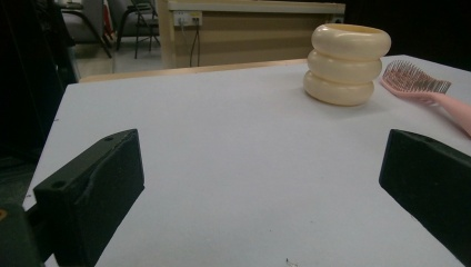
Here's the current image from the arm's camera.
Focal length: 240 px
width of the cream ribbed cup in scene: 10.1 cm
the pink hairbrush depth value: 36.3 cm
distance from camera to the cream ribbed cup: 31.8 cm
